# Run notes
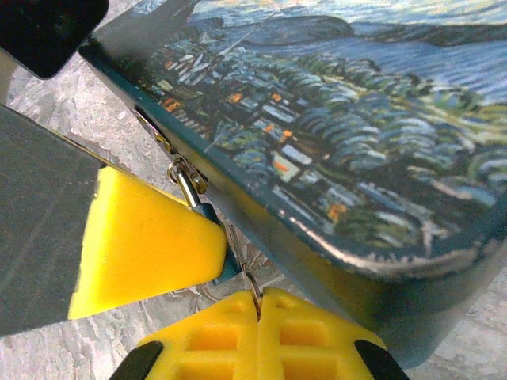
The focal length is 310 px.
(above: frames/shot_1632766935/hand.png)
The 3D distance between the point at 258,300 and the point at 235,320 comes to 0.5 inches.
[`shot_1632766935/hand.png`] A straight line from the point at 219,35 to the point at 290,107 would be 2.1 inches long.
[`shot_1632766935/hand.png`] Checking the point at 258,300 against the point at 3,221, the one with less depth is the point at 3,221.
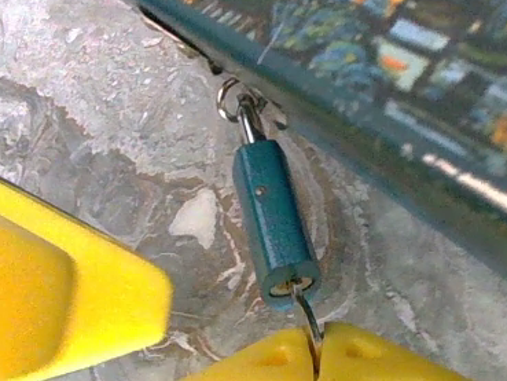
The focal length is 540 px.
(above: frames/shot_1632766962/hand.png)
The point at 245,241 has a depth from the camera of 6.0 inches.
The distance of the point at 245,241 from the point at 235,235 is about 0.2 inches.
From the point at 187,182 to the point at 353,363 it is 4.4 inches.
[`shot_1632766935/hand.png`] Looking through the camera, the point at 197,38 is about 4.3 inches away.
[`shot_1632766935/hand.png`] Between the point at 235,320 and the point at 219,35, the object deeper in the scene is the point at 219,35.
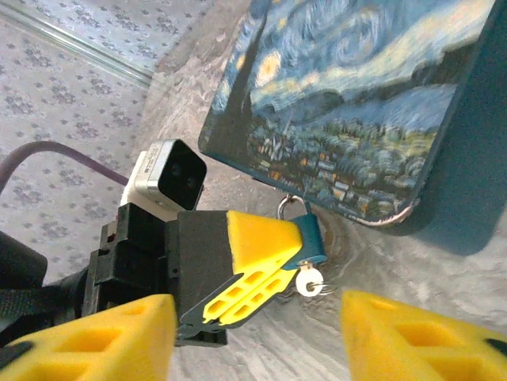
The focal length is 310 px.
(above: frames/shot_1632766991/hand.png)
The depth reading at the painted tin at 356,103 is 4.6 inches.
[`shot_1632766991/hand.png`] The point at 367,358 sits 3.0 inches from the camera.
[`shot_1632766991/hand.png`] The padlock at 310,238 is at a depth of 6.2 inches.
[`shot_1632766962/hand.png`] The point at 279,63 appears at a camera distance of 2.3 inches.
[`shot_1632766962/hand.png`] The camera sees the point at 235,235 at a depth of 6.2 inches.
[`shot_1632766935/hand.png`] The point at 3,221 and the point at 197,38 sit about 3.3 inches from each other.
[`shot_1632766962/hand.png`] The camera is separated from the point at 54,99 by 10.9 inches.
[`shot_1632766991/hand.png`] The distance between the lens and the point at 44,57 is 25.6 inches.
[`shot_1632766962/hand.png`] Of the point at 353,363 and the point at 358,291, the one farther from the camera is the point at 358,291.
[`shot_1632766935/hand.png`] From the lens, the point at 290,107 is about 2.7 inches away.
